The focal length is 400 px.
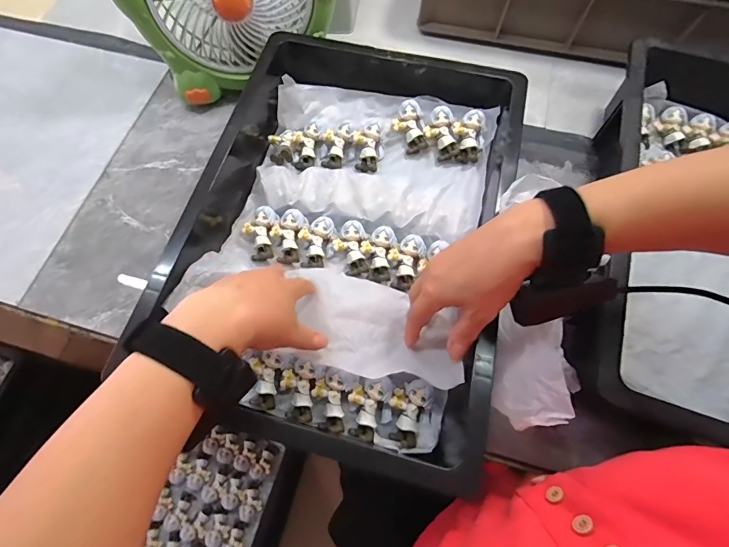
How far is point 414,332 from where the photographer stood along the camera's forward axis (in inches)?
14.70

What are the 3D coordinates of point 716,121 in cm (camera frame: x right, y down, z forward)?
(40.7, -17.6, 49.0)

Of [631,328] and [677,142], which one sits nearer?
[631,328]

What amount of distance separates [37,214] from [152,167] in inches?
5.61

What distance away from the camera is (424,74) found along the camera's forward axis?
51.0cm

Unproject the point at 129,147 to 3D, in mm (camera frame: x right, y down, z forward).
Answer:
(-306, -164, 505)

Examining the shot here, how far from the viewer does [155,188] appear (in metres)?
0.482

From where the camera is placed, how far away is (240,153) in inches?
18.97

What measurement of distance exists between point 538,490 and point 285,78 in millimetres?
499

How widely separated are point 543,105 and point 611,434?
0.408 metres

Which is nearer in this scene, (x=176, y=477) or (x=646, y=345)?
(x=646, y=345)

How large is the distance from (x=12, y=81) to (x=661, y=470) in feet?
2.662

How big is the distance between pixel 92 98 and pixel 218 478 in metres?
0.644

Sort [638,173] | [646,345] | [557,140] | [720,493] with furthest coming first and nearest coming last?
1. [557,140]
2. [646,345]
3. [638,173]
4. [720,493]

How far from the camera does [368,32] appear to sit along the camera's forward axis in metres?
0.603

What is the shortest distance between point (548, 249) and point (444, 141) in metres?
0.254

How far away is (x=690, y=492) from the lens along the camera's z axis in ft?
0.752

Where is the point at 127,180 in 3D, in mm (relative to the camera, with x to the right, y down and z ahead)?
(-296, -116, 484)

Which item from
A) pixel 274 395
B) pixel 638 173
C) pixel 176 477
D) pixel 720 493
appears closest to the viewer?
pixel 720 493

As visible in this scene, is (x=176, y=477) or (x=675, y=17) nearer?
(x=675, y=17)

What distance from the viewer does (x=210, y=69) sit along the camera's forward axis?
1.634ft

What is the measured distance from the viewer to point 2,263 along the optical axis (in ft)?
1.400

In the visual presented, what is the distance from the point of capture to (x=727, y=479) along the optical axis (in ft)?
0.746
